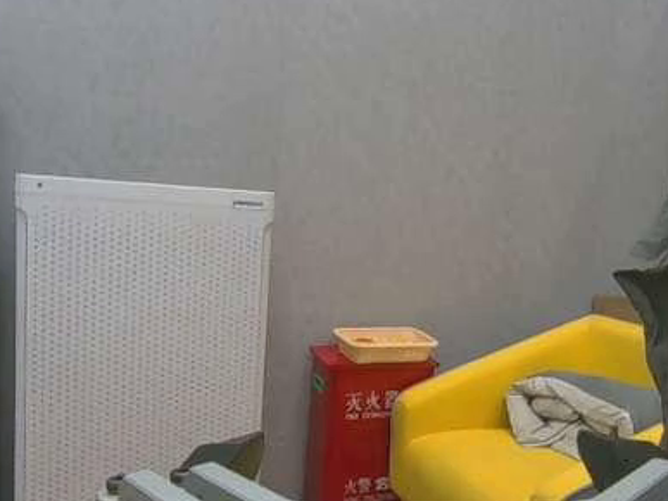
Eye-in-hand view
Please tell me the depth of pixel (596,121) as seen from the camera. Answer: 212.8 cm
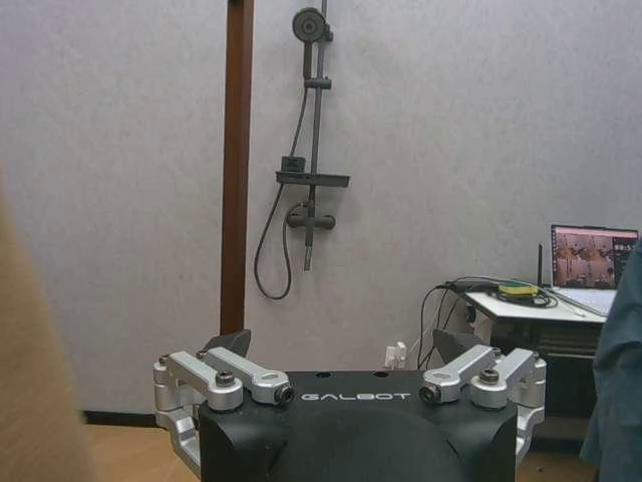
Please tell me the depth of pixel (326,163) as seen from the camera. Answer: 157.3 cm
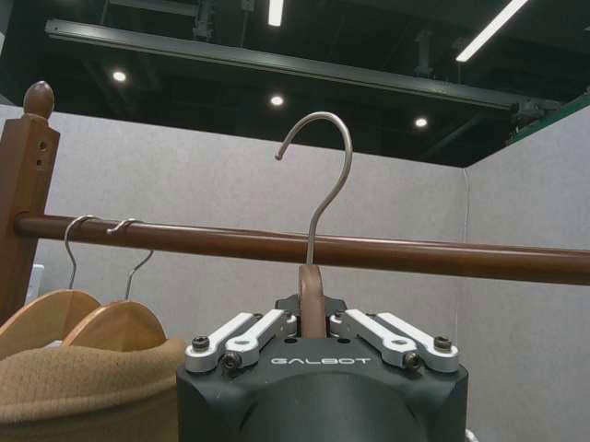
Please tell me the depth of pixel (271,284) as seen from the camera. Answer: 96.1 cm
